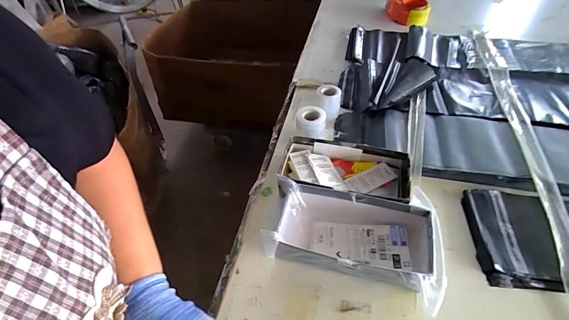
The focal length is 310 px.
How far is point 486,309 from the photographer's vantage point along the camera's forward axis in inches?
16.64

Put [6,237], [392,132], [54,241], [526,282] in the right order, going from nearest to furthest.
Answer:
1. [6,237]
2. [54,241]
3. [526,282]
4. [392,132]

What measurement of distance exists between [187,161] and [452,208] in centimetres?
144.0

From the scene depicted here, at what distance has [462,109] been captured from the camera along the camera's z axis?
0.648 m

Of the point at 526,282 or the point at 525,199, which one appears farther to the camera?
the point at 525,199

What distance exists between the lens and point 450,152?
572mm

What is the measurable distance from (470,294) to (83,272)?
467 millimetres

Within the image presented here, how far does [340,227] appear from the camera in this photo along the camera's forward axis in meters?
0.510

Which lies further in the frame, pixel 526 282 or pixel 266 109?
pixel 266 109

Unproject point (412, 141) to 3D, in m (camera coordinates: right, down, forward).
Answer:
(0.249, -0.037, 0.608)

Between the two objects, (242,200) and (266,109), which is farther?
(242,200)

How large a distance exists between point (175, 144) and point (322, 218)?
134.7 centimetres

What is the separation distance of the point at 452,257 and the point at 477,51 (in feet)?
1.884

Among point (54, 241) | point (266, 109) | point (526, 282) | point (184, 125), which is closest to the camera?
point (54, 241)

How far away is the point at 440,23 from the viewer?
3.954ft

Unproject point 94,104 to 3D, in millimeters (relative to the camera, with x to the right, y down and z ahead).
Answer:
(-187, -54, 308)

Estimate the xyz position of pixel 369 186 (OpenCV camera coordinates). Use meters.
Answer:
(0.146, 0.046, 0.542)

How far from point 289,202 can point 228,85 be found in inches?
41.14

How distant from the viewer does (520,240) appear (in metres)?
0.478

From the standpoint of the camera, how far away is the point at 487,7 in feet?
3.536

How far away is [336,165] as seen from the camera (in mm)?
583

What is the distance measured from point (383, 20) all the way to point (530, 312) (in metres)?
0.841

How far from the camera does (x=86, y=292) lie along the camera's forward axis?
0.709 ft
